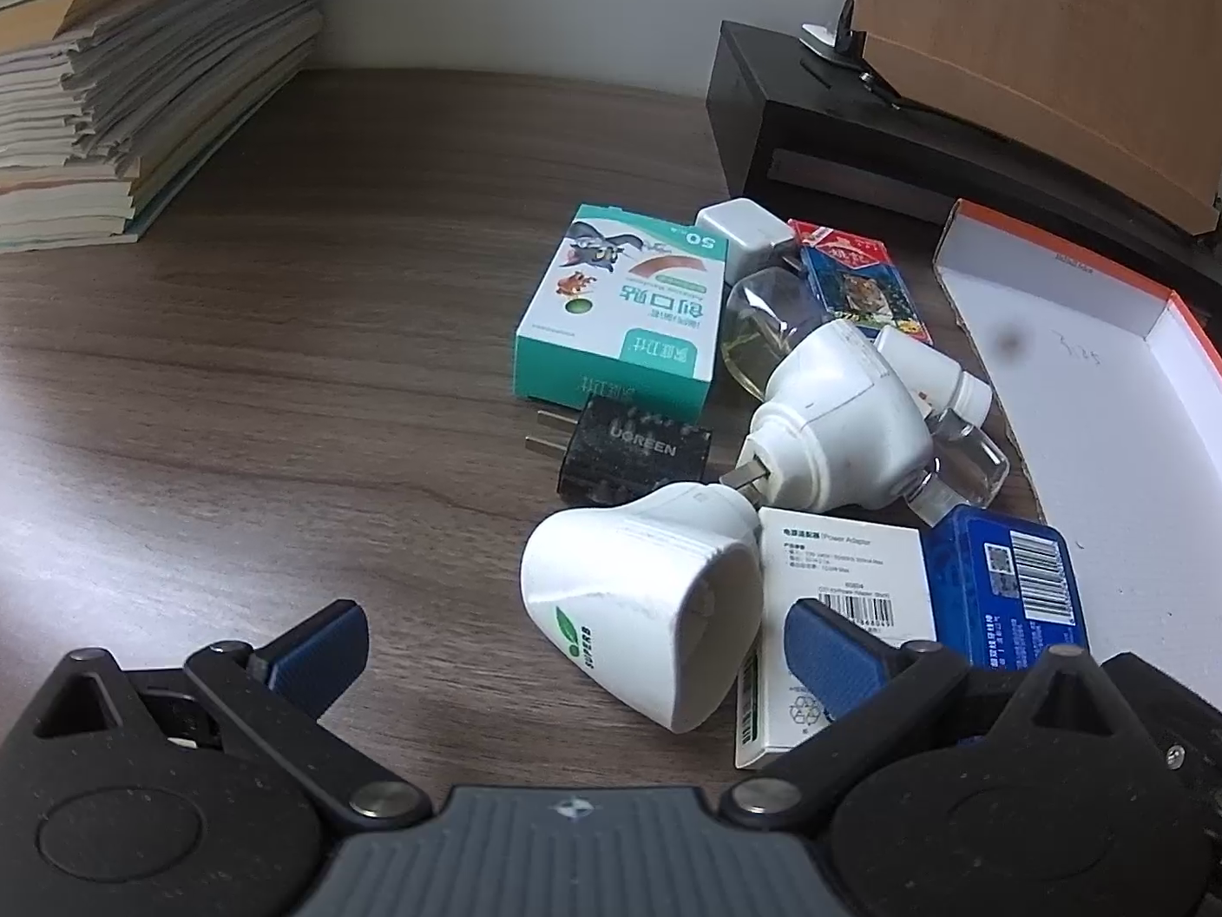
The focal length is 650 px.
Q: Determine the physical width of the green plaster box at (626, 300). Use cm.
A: 7.1 cm
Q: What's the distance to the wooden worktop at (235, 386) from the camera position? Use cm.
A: 23.4 cm
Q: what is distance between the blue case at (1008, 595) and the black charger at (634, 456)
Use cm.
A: 13.3 cm
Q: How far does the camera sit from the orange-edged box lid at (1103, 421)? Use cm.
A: 28.1 cm
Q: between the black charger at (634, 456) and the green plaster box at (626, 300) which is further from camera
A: the green plaster box
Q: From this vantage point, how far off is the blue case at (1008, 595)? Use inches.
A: 6.8 in
